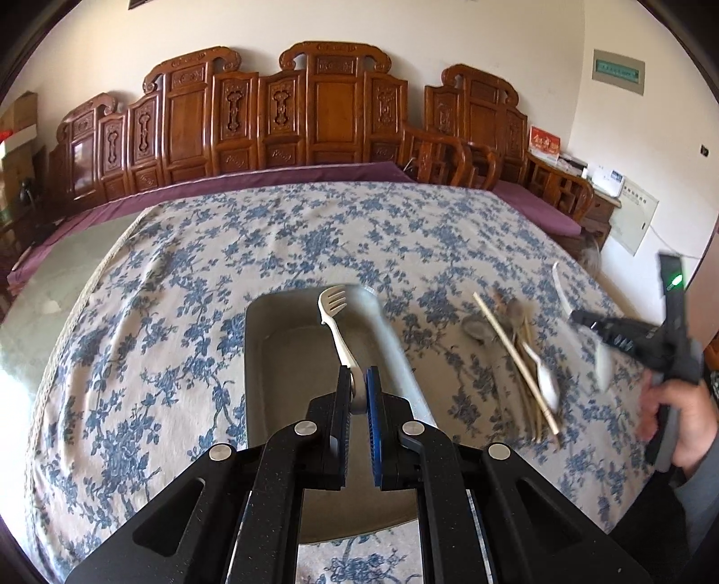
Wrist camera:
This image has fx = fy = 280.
[request] Give the depth of the surface at (496, 258) relative to the camera.
[reply] Approx. 44 centimetres
[request] Give the depth of the surface at (297, 216) relative to the camera.
[reply] Approx. 49 centimetres
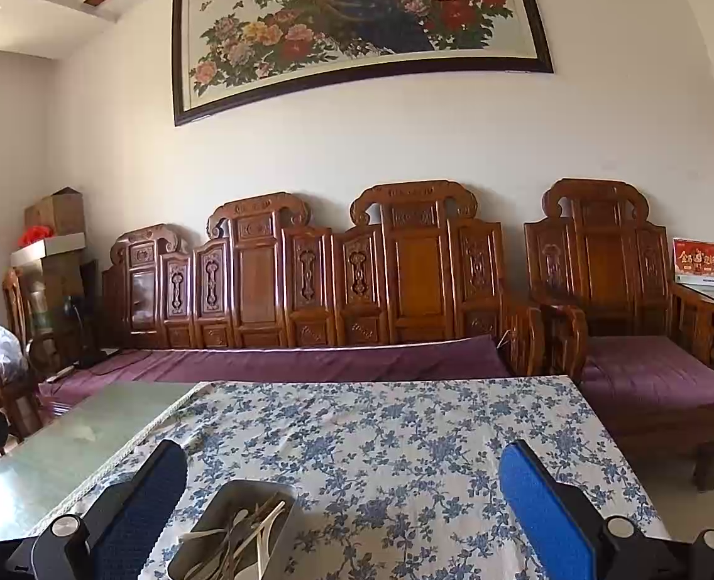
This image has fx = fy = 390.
[request] Give the depth of the surface at (291, 336) relative to the camera.
[reply] Approx. 166 centimetres
[request] Give the depth of the surface at (577, 374) relative to the camera.
[reply] Approx. 92 centimetres
